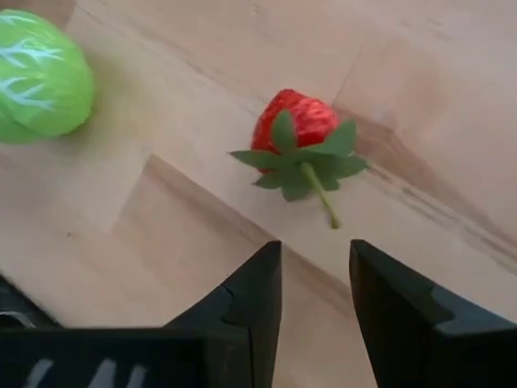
- If the image were rotated 90 degrees counterclockwise, would the strawberry seen at <299, 127> be below or above the cabbage seen at <10, 74>?
(A) above
(B) below
- (A) above
- Someone told to hand over the right one of the cabbage seen at <10, 74> and the strawberry seen at <299, 127>, as seen in this photo, gives the cabbage seen at <10, 74>. Was that wrong?
(A) yes
(B) no
- (A) yes
